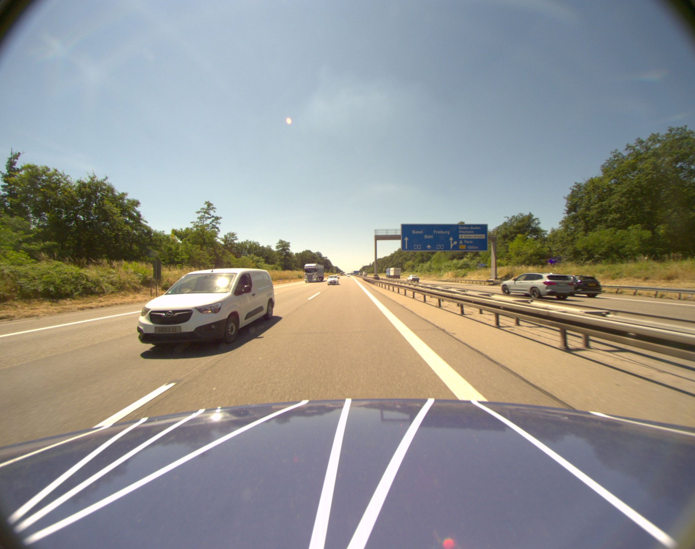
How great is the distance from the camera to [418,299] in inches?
570

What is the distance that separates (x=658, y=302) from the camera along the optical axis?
1578 cm

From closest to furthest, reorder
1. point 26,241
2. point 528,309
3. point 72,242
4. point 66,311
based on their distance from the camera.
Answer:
1. point 528,309
2. point 66,311
3. point 26,241
4. point 72,242

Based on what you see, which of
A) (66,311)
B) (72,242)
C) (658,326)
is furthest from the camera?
(72,242)

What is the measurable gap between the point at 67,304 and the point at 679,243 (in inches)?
2402

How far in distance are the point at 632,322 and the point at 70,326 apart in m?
20.0

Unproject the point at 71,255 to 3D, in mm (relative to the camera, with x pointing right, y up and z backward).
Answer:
(-23892, 1850, -21028)

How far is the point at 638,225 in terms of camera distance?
25397 millimetres

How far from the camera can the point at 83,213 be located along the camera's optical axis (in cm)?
2337

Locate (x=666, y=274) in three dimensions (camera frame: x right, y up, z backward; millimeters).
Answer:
(25453, 224, -19555)

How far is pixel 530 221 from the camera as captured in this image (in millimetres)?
58835

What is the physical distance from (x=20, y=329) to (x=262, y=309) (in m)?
9.30

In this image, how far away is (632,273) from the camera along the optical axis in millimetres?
22118

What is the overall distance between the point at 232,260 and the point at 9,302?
135 feet

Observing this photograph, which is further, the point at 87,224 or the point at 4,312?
the point at 87,224

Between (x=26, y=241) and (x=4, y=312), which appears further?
(x=26, y=241)

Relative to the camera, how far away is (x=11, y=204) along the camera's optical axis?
2340 cm

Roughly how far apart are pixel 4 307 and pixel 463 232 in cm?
4617

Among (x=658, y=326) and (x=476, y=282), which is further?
(x=476, y=282)

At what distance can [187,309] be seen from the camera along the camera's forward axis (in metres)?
5.23

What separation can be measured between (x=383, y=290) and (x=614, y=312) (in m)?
14.0

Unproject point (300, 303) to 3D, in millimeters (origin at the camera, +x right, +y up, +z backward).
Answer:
(-2877, -1531, -14506)

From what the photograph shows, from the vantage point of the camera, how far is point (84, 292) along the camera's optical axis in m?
14.9
